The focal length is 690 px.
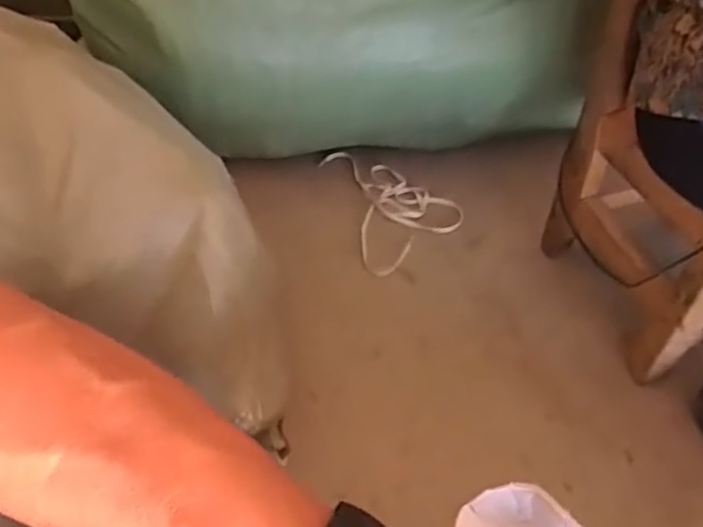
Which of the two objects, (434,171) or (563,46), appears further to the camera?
(434,171)

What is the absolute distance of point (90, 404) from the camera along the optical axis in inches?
7.85

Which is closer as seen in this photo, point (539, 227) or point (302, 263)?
point (302, 263)

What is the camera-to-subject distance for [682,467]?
81.8 cm

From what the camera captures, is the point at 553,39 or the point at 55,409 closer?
the point at 55,409

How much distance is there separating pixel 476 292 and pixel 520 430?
0.217 m

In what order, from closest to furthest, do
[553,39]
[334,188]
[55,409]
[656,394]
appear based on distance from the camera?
[55,409] < [656,394] < [553,39] < [334,188]

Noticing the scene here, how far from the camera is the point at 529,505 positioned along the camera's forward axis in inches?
18.86

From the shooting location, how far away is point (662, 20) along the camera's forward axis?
0.681m

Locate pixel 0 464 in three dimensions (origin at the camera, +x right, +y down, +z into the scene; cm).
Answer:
(-9.7, 5.6, 19.0)

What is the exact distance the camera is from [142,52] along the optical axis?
38.00 inches

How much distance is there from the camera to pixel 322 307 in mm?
934

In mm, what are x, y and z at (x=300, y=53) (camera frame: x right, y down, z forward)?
(-71, -289, 941)

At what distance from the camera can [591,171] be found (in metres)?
0.910

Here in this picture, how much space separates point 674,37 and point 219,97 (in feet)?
2.003

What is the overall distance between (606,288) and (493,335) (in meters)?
0.193

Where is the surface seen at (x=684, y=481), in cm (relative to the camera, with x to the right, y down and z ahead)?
(39.2, 25.7, 80.6)

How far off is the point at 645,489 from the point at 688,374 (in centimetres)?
19.0

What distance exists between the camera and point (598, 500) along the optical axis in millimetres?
790

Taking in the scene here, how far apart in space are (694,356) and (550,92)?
17.27 inches

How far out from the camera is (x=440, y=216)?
43.70 inches

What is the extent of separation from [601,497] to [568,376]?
156mm

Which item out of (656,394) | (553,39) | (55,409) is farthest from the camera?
(553,39)
